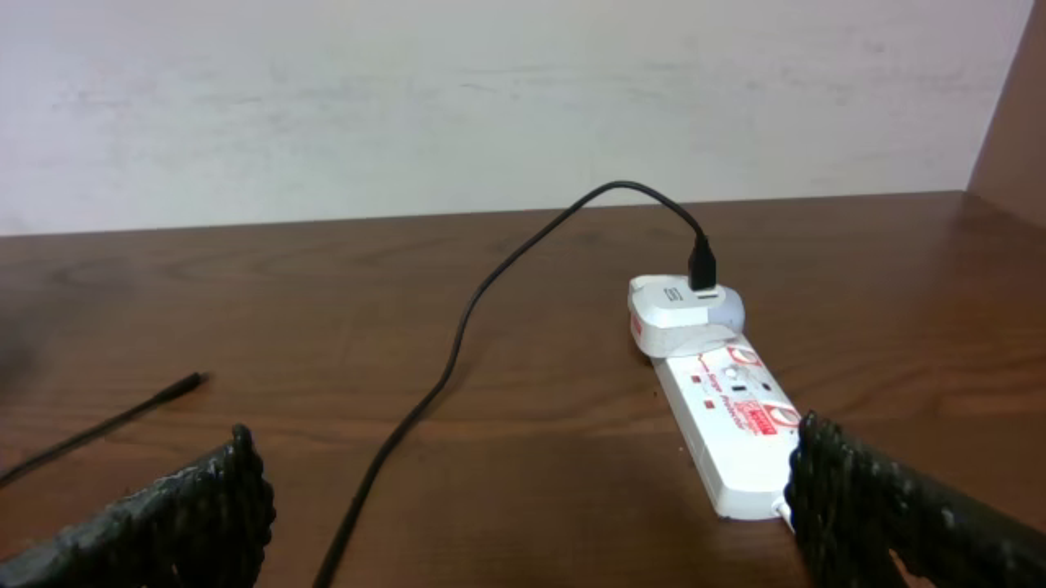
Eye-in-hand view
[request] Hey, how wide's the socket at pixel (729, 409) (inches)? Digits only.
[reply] 2.5
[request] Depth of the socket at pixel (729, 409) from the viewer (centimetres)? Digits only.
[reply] 29.9
